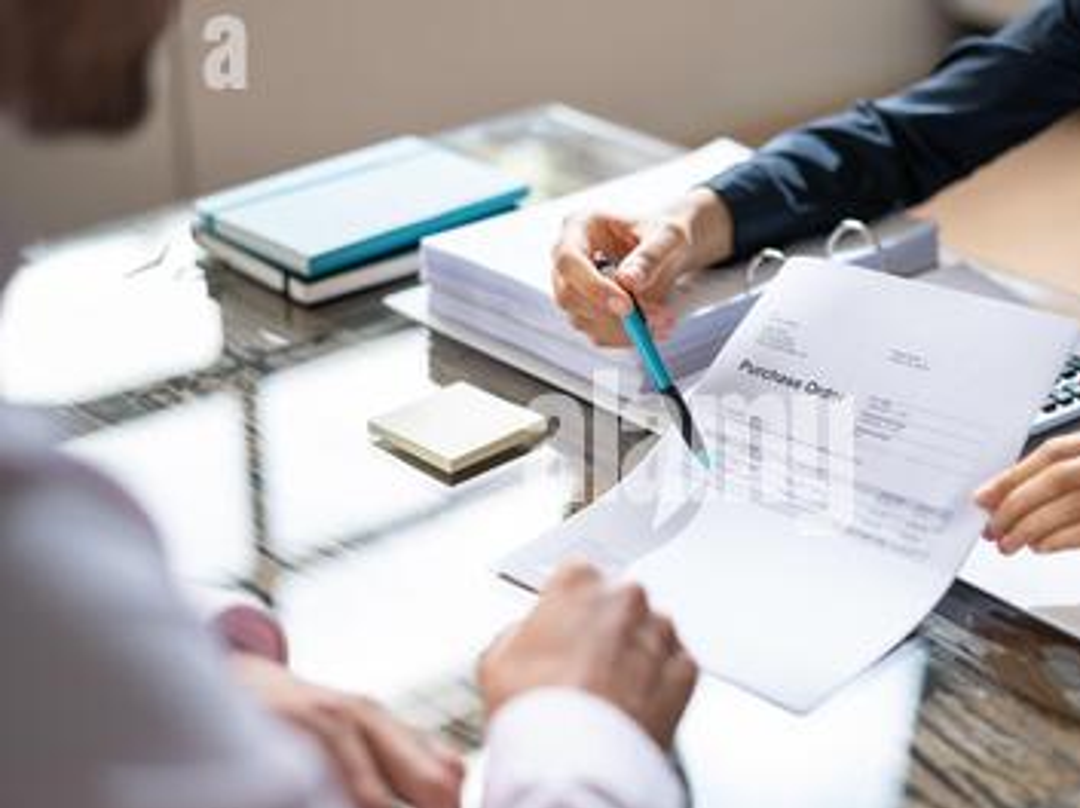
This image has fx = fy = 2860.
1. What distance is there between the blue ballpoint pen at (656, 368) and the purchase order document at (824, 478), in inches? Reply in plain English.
The purchase order document at (824, 478) lies at a distance from the blue ballpoint pen at (656, 368) of about 5.2 in.
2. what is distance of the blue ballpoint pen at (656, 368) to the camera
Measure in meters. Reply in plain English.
The estimated depth of the blue ballpoint pen at (656, 368) from the camera is 1.495 m.
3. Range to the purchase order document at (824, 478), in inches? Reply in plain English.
Relative to the camera, the purchase order document at (824, 478) sits at a depth of 55.6 in.
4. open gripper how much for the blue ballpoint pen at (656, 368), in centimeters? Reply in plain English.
The blue ballpoint pen at (656, 368) is roughly 1.0 cm across.
